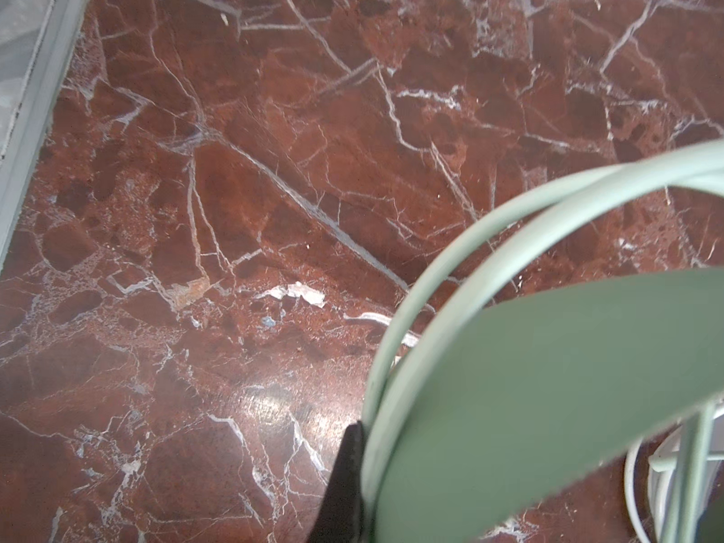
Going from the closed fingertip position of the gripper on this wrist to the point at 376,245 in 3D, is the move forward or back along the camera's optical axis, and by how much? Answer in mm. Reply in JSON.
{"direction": "forward", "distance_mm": 162}

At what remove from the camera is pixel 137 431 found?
24.7 cm

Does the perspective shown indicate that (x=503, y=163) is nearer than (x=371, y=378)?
No

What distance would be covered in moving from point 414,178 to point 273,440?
0.23 meters

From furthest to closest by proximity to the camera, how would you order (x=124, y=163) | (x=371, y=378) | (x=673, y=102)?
(x=673, y=102) → (x=124, y=163) → (x=371, y=378)

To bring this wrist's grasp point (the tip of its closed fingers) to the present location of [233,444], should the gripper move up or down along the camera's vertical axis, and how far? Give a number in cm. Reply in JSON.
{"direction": "down", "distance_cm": 8.0}

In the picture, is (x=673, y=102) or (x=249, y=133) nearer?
(x=249, y=133)

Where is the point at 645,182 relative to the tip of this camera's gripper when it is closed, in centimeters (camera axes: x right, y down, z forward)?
(5.2, -6.7, -3.8)

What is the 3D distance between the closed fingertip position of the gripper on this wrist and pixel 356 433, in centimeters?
1.2

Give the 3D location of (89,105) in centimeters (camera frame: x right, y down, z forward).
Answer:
(-21.1, -12.0, 24.3)

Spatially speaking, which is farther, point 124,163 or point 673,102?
point 673,102

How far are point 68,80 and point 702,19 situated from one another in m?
0.55

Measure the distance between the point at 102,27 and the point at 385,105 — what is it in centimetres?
22.7

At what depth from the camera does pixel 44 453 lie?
243mm

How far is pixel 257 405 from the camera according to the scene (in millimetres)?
252

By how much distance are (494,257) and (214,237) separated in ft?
0.78

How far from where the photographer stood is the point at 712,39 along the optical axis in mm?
272

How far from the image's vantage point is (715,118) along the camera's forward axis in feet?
0.89

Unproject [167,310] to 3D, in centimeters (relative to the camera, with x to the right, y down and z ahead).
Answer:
(-15.3, 2.9, 24.7)

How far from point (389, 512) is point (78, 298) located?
0.29 metres

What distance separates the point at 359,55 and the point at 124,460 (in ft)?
1.18

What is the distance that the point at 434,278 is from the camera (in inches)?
3.24

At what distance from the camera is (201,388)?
24.9 cm

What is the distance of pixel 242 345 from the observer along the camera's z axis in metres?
0.25

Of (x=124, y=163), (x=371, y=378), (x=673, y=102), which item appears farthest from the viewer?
(x=673, y=102)

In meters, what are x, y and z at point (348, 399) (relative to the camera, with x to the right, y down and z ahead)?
(-0.011, 0.100, 0.255)

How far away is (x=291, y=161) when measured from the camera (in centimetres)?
25.1
